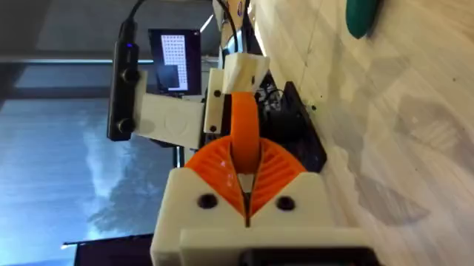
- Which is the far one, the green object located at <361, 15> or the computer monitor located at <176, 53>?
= computer monitor
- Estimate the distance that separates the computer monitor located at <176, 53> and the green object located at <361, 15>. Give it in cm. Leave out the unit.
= 185.5
